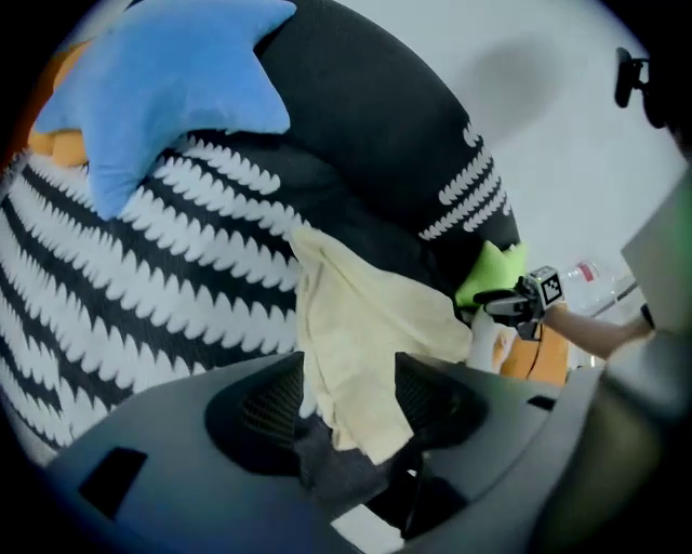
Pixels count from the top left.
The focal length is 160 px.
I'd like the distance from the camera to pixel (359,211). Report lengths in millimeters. 303 mm
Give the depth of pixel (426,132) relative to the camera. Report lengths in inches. 8.8 in
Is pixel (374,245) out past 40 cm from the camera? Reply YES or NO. NO
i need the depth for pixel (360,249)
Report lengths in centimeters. 26.9 cm
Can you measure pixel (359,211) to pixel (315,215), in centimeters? 10.7 cm
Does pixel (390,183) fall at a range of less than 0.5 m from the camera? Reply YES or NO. YES
